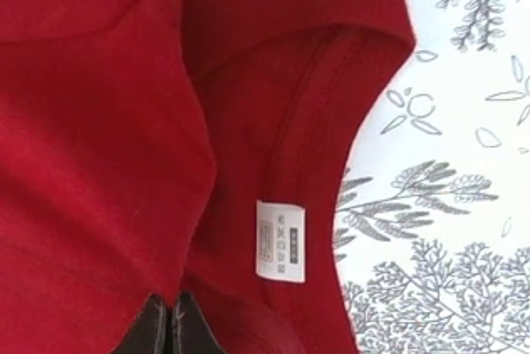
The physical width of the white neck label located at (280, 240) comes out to 16 mm.
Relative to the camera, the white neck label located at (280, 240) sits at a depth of 225 mm.
